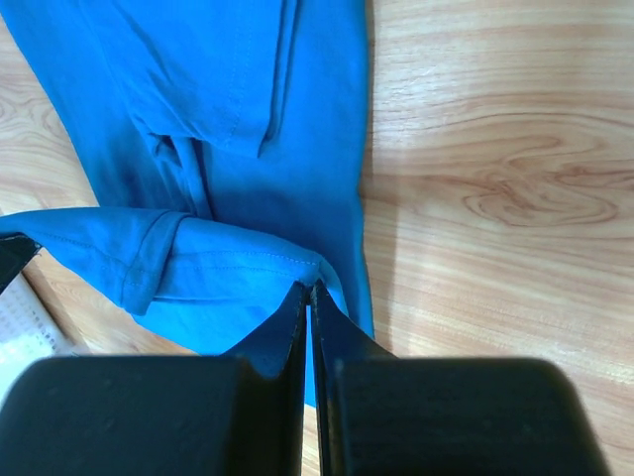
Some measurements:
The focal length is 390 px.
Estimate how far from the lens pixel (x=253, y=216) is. 195 millimetres.
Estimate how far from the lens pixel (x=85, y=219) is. 200 millimetres.
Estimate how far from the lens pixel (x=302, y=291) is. 129 millimetres.
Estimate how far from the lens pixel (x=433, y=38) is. 119 millimetres.
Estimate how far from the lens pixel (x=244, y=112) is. 159 millimetres.
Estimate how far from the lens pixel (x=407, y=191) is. 153 millimetres.
